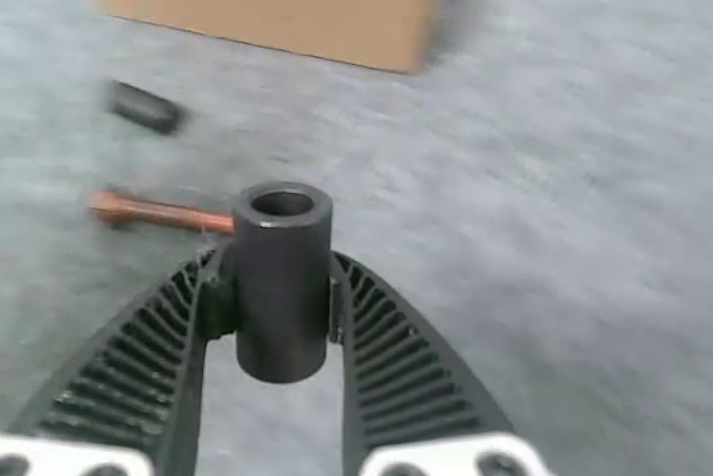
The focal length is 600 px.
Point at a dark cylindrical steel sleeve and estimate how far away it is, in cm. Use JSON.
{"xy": [300, 234], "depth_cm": 11.1}
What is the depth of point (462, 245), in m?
0.27
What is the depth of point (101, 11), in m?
0.36
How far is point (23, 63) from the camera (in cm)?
33.7
